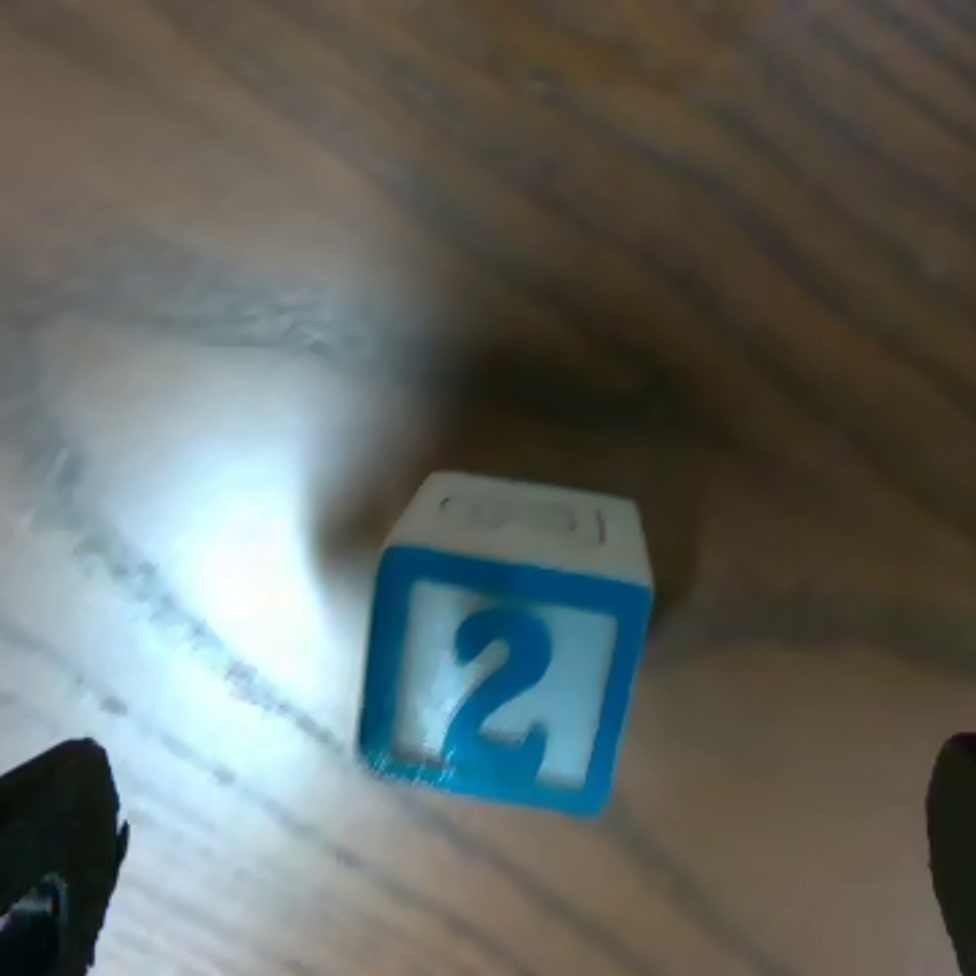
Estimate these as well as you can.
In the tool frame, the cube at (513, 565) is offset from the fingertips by 0.1 cm right, 2.5 cm up and 0.9 cm forward.
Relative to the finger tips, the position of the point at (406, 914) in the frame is lower.
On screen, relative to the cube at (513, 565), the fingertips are lower.
